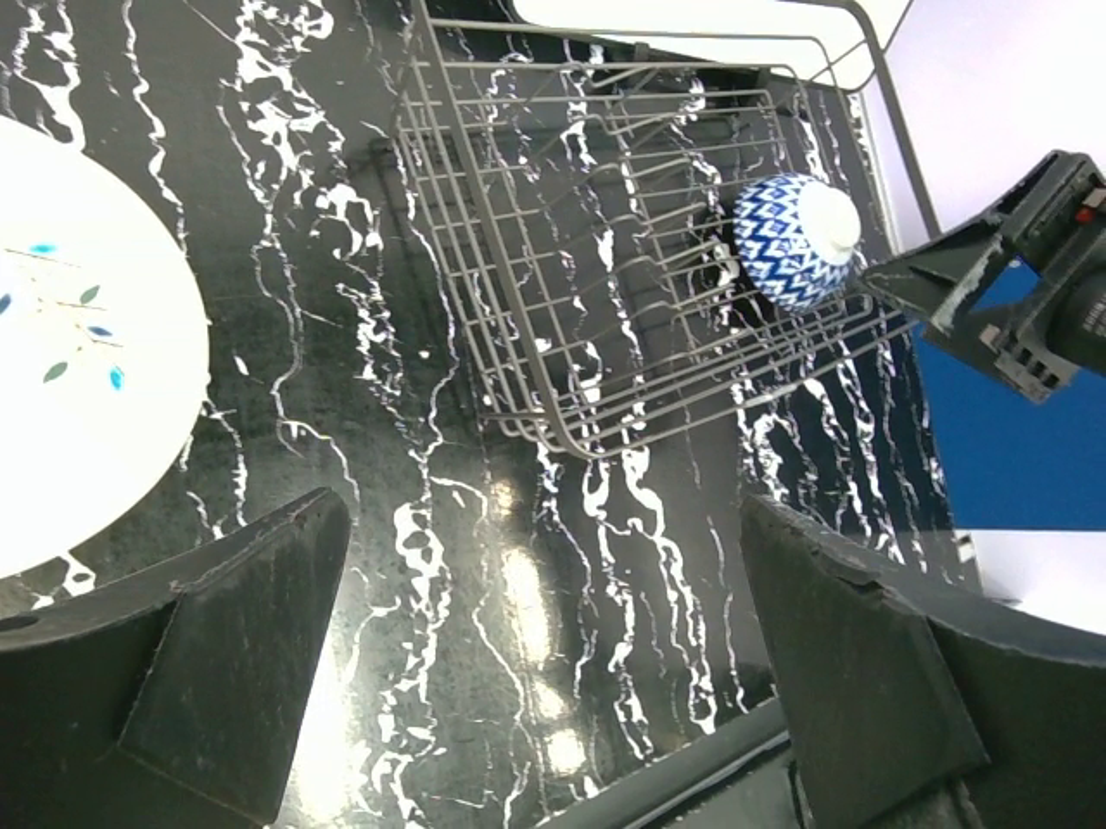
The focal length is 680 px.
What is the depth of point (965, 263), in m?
0.369
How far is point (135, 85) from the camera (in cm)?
34.1
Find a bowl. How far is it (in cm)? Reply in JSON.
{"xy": [797, 225], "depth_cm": 50.8}
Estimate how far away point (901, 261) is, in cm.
40.4
